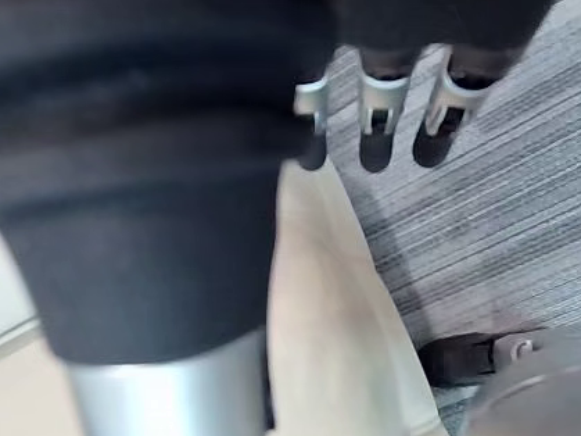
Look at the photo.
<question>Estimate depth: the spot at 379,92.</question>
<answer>141 millimetres</answer>
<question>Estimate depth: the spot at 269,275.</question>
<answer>62 millimetres</answer>
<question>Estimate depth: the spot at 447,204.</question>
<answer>570 millimetres</answer>
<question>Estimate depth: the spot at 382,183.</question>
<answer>620 millimetres</answer>
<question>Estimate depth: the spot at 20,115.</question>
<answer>49 millimetres</answer>
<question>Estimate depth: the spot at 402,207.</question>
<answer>596 millimetres</answer>
